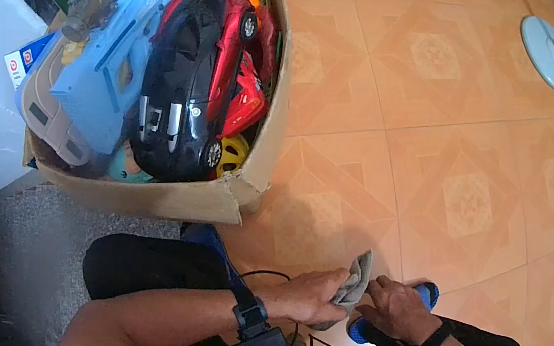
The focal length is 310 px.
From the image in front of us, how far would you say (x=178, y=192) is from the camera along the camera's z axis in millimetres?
397

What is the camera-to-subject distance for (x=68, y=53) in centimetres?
35.4

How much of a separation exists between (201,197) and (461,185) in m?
0.770

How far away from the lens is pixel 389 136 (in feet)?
2.753

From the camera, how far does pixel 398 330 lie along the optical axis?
15.90 inches

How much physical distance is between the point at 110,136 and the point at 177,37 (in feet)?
0.582

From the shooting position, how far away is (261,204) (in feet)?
2.600

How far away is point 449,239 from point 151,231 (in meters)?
0.830

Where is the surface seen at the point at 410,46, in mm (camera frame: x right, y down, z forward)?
(436, -396, 884)

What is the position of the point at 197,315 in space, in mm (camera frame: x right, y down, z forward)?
(-86, 160, 314)

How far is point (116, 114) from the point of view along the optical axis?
14.95 inches

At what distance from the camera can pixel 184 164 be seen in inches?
16.23

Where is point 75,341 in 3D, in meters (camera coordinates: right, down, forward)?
(-0.195, 0.175, 0.230)

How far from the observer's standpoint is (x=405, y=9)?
0.902 m

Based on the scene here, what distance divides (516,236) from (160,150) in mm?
1063

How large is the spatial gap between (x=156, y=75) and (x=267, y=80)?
0.553ft

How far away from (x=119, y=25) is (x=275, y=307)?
417 mm

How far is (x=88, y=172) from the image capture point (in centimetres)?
45.7
